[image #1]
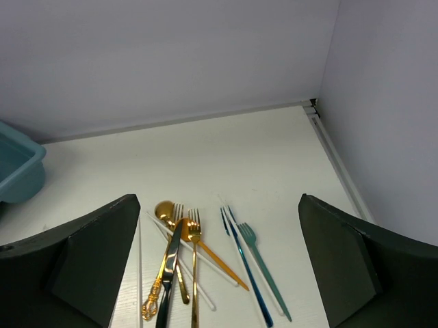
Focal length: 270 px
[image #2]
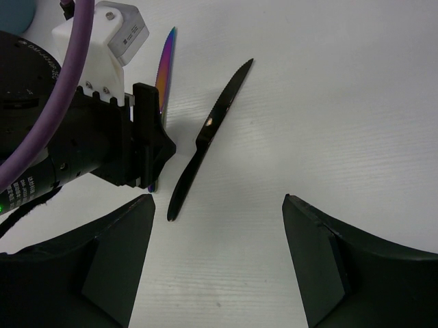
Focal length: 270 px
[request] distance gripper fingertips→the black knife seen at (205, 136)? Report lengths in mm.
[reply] 181
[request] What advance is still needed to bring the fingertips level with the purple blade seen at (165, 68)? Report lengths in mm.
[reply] 237
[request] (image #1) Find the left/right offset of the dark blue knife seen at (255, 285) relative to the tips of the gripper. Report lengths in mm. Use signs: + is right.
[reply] +62
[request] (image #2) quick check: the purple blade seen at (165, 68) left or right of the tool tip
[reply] left
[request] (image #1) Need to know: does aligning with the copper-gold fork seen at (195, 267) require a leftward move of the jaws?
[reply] yep
